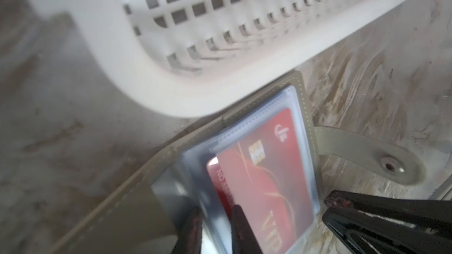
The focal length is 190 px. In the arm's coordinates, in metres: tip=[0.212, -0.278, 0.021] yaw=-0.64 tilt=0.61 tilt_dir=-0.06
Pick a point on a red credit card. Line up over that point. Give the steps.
Red credit card: pixel (256, 171)
Spot straight below the gripper: (216, 216)
Offset right in the image ≈ 0.021 m
Offset up in the image ≈ 0.018 m
Image right, in the arm's axes = (cos(yaw), sin(yaw)) = (cos(-0.64), sin(-0.64)) = (0.802, -0.597)
Image up, in the arm's axes = (-sin(yaw), cos(yaw)) = (0.597, 0.802)
Move = offset right × image right + offset up × image up = 0.021 × (0.802, -0.597) + 0.018 × (0.597, 0.802) = (0.028, 0.002) m
Target = tip + move = (0.212, -0.278) + (0.028, 0.002) = (0.240, -0.276) m
Distance to move = √(0.028² + 0.002²) = 0.028 m
Lined up to begin with (within 0.02 m)? 0.028 ≥ 0.02, so no
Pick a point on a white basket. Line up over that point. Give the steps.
White basket: pixel (199, 11)
Spot straight below the gripper: (216, 216)
Offset right in the image ≈ -0.006 m
Offset up in the image ≈ 0.090 m
Image right, in the arm's axes = (cos(yaw), sin(yaw)) = (cos(-0.64), sin(-0.64)) = (0.802, -0.597)
Image up, in the arm's axes = (-sin(yaw), cos(yaw)) = (0.597, 0.802)
Move = offset right × image right + offset up × image up = -0.006 × (0.802, -0.597) + 0.090 × (0.597, 0.802) = (0.049, 0.076) m
Target = tip + move = (0.212, -0.278) + (0.049, 0.076) = (0.261, -0.202) m
Distance to move = √(0.049² + 0.076²) = 0.090 m
Lined up to begin with (within 0.02 m)? 0.090 ≥ 0.02, so no
